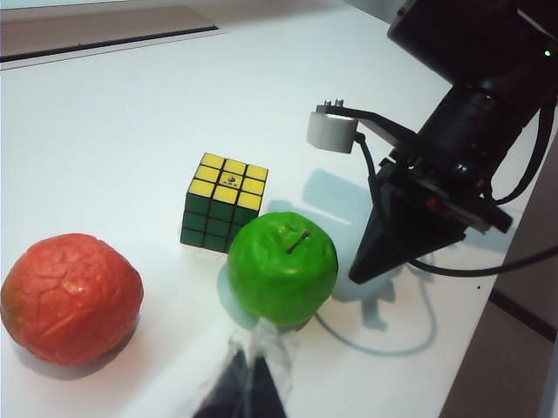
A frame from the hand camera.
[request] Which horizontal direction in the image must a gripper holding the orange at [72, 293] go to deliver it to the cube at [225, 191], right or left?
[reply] right
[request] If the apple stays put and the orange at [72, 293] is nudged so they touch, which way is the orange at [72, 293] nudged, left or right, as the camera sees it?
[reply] right
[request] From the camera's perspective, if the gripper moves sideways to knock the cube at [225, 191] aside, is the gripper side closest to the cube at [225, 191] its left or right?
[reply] left
